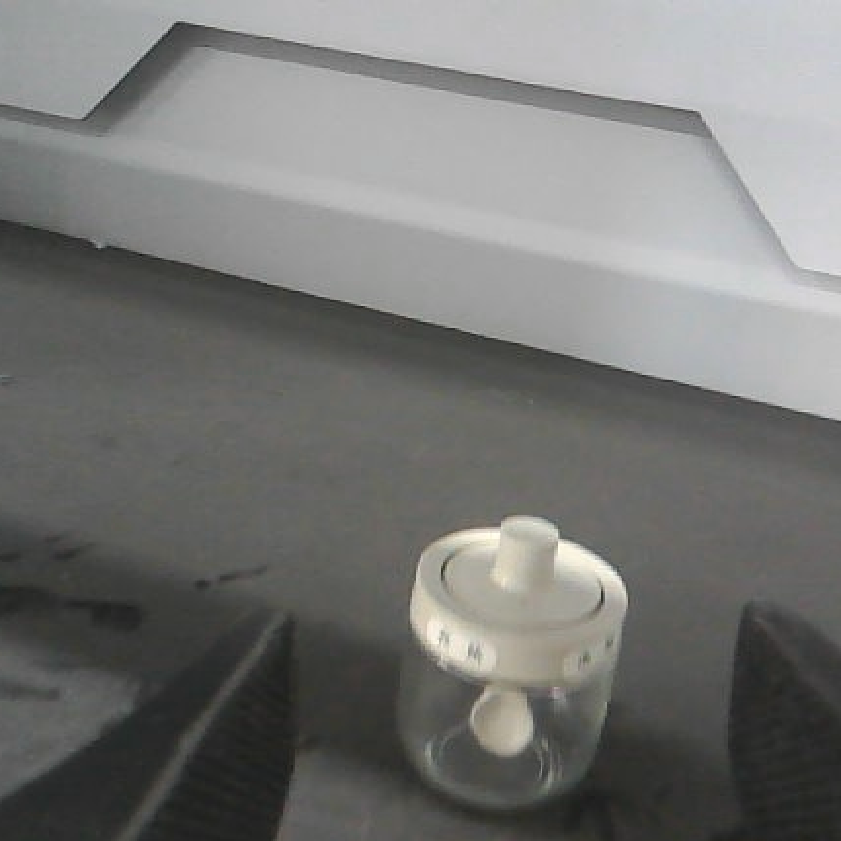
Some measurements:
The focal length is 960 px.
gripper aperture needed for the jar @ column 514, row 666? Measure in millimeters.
77 millimeters
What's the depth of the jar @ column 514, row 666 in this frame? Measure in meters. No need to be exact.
0.33 meters
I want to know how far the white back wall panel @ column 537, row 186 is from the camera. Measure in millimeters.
882 millimeters
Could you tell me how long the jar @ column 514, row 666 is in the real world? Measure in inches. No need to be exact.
4 inches
